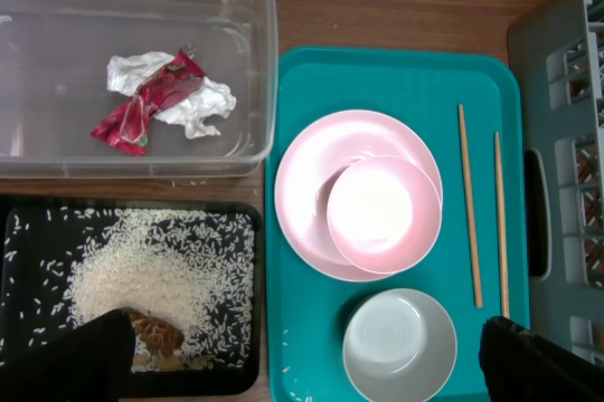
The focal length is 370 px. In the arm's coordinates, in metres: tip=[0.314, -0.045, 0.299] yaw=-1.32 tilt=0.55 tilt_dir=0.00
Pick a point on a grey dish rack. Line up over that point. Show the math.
Grey dish rack: at (587, 44)
Where the gripper would land: (265, 252)
Offset right in the picture ≈ 0.308 m
Offset up in the picture ≈ 0.210 m
Picture right, in the arm's axes = (cos(yaw), sin(yaw)) = (cos(-1.32), sin(-1.32)) = (0.248, -0.969)
Picture up, in the arm's axes = (-sin(yaw), cos(yaw)) = (0.969, 0.248)
Move = offset right × picture right + offset up × picture up = 0.308 × (0.248, -0.969) + 0.210 × (0.969, 0.248) = (0.280, -0.246) m
New position = tip + move = (0.314, -0.045) + (0.280, -0.246) = (0.594, -0.291) m
Distance to move = √(0.280² + (-0.246)²) = 0.373 m
Lined up already (within 0.02 m)? 0.373 ≥ 0.02, so no
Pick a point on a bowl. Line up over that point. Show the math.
Bowl: at (400, 335)
Where the gripper would land: (265, 252)
Offset right in the picture ≈ 0.155 m
Offset up in the picture ≈ -0.093 m
Picture right, in the arm's axes = (cos(yaw), sin(yaw)) = (cos(-1.32), sin(-1.32)) = (0.248, -0.969)
Picture up, in the arm's axes = (-sin(yaw), cos(yaw)) = (0.969, 0.248)
Move = offset right × picture right + offset up × picture up = 0.155 × (0.248, -0.969) + (-0.093) × (0.969, 0.248) = (-0.052, -0.173) m
New position = tip + move = (0.314, -0.045) + (-0.052, -0.173) = (0.262, -0.218) m
Distance to move = √((-0.052)² + (-0.173)²) = 0.181 m
Lined up already (within 0.02 m)? 0.181 ≥ 0.02, so no
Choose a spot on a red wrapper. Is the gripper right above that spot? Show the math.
Red wrapper: at (175, 82)
Where the gripper would land: (265, 252)
Offset right in the picture ≈ -0.085 m
Offset up in the picture ≈ 0.156 m
Picture right, in the arm's axes = (cos(yaw), sin(yaw)) = (cos(-1.32), sin(-1.32)) = (0.248, -0.969)
Picture up, in the arm's axes = (-sin(yaw), cos(yaw)) = (0.969, 0.248)
Move = offset right × picture right + offset up × picture up = -0.085 × (0.248, -0.969) + 0.156 × (0.969, 0.248) = (0.130, 0.121) m
New position = tip + move = (0.314, -0.045) + (0.130, 0.121) = (0.444, 0.076) m
Distance to move = √(0.130² + 0.121²) = 0.178 m
Lined up (within 0.02 m)? 0.178 ≥ 0.02, so no
